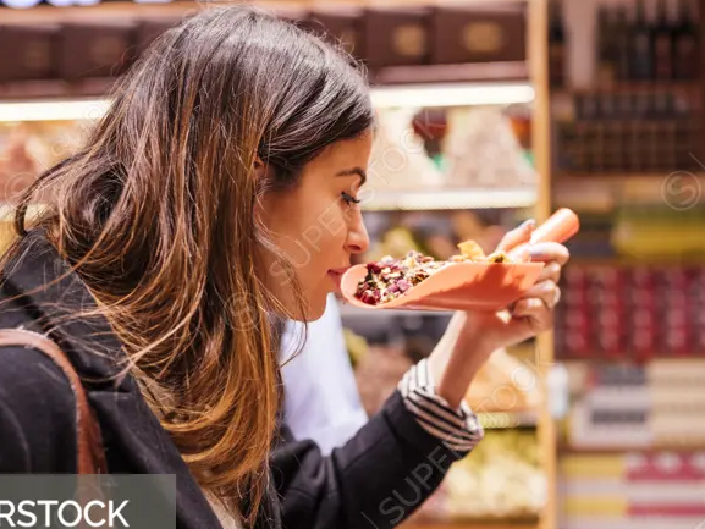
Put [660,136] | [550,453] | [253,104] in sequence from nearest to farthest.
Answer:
[253,104], [550,453], [660,136]

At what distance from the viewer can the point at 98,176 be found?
3.85 feet

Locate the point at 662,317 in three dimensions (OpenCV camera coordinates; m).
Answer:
(1.46, 0.25, 4.22)

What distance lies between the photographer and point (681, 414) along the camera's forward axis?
4.15 m

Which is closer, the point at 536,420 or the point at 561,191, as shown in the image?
the point at 536,420

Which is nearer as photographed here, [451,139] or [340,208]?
[340,208]

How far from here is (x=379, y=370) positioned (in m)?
3.64

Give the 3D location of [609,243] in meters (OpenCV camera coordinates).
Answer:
(1.23, -0.10, 4.32)

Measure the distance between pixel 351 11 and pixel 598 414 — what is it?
2.14 meters

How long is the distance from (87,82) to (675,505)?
10.6 ft

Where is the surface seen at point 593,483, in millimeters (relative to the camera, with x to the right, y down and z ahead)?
(1132, 1030, 4252)

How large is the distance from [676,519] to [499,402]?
130 centimetres

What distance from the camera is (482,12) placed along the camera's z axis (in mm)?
3676

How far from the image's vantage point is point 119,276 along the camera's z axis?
115cm

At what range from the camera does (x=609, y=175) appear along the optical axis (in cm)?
425

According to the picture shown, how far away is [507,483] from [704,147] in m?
1.87

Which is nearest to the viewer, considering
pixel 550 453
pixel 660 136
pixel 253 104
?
pixel 253 104

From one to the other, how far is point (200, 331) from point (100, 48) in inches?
122

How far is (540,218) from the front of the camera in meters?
3.54

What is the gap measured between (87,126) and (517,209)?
2560mm

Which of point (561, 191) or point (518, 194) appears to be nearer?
point (518, 194)

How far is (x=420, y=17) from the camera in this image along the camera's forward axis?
3.74 m

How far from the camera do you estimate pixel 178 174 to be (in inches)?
44.7
